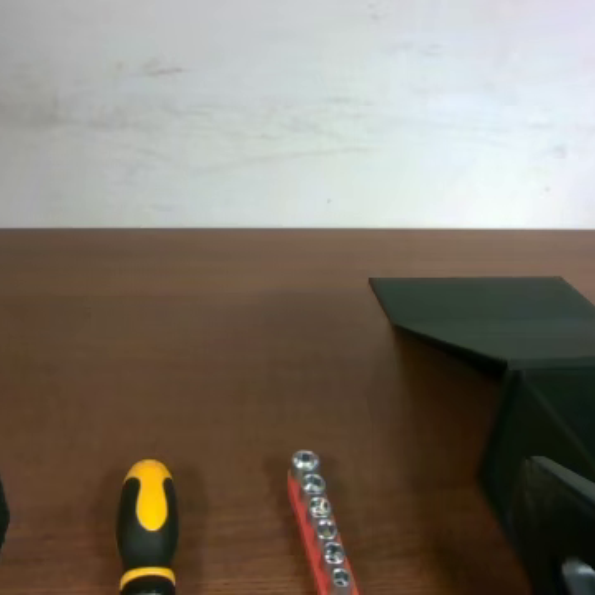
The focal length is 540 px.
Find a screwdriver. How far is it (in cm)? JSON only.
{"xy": [149, 526], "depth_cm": 24.6}
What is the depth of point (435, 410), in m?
0.369
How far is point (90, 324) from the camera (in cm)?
43.9
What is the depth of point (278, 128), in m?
0.569
